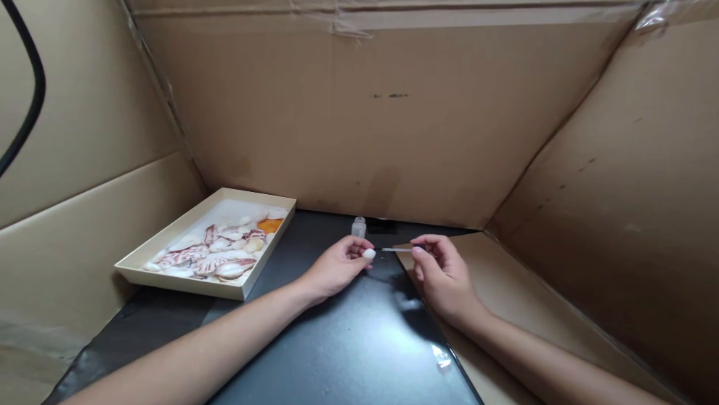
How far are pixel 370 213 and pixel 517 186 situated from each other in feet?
0.799

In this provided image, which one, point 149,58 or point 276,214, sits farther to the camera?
point 276,214

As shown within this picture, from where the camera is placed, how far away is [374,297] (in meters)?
0.325

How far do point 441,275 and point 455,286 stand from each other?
0.019 m

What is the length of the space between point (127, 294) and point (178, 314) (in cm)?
8.6

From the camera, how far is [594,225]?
0.974ft

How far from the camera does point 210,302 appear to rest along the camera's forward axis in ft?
0.948

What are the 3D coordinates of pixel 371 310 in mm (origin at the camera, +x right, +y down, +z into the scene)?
(13, 184, 306)

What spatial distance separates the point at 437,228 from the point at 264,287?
14.13 inches

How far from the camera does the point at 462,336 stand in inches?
10.54

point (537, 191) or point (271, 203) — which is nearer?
point (537, 191)

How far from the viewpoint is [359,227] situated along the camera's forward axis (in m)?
0.392

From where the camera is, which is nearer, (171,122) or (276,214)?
(171,122)

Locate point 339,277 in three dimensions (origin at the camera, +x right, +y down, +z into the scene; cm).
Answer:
(-2.5, 11.9, 27.8)

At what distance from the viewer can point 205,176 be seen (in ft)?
1.423

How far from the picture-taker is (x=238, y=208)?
45.4cm

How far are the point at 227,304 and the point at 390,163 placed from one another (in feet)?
1.183

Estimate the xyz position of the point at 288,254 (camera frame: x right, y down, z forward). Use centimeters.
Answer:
(-12.9, 12.3, 40.6)

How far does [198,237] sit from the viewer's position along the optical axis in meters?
0.367

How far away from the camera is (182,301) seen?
28.9 centimetres

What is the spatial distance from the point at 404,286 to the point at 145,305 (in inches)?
13.87
